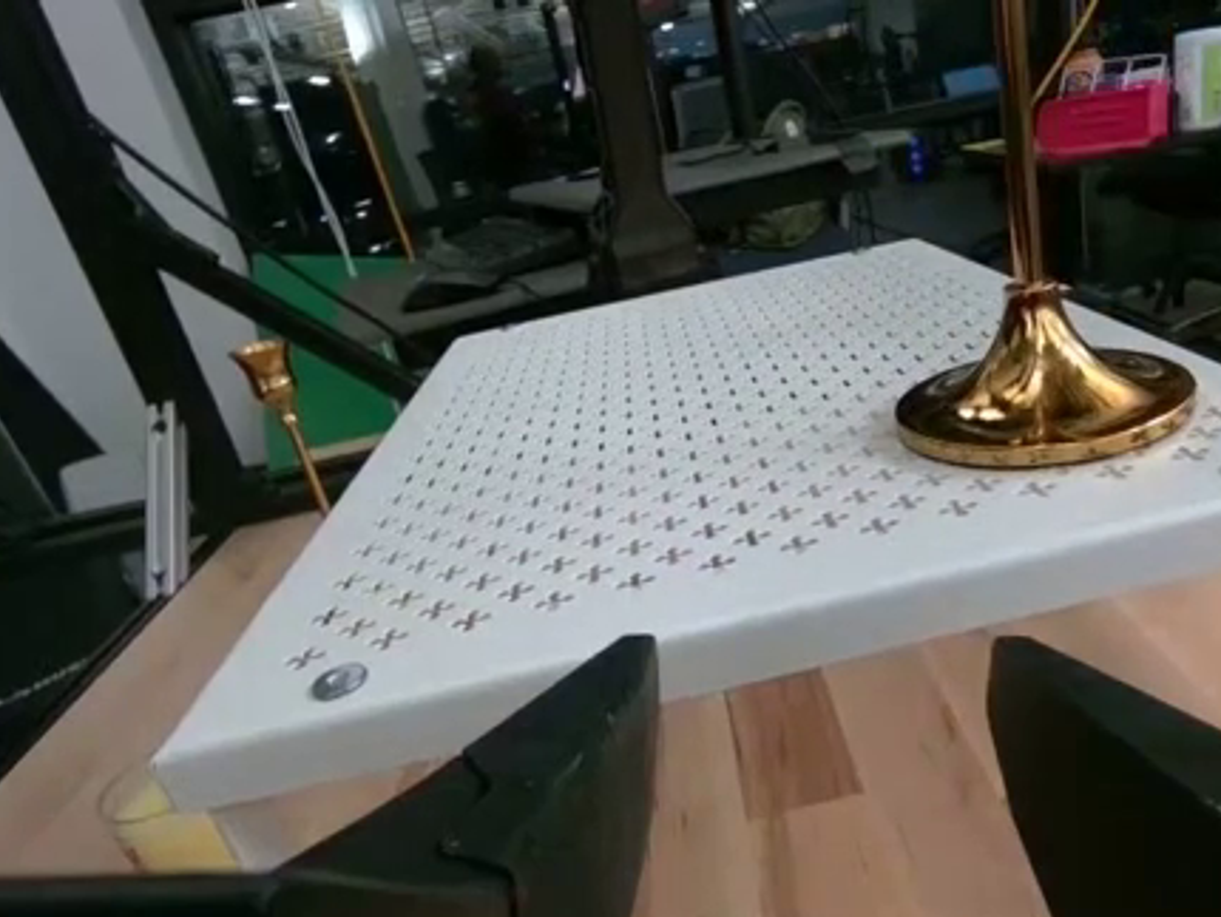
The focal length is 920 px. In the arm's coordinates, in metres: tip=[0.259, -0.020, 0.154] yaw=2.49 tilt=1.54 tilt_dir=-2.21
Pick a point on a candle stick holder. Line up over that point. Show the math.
Candle stick holder: pixel (1060, 401)
Where the gripper would land: below the picture
Offset right in the picture ≈ 0.056 m
Offset up in the picture ≈ 0.095 m
Picture right, in the arm's axes = (cos(yaw), sin(yaw)) = (cos(2.49), sin(2.49)) = (-0.795, 0.606)
Picture up, in the arm's axes = (-sin(yaw), cos(yaw)) = (-0.606, -0.795)
Move = offset right × picture right + offset up × picture up = 0.056 × (-0.795, 0.606) + 0.095 × (-0.606, -0.795) = (-0.102, -0.042) m
Goal = tip + move = (0.259, -0.020) + (-0.102, -0.042) = (0.157, -0.062) m
Distance to move = √((-0.102)² + (-0.042)²) = 0.110 m
Lined up to begin with (within 0.02 m)? 0.110 ≥ 0.02, so no
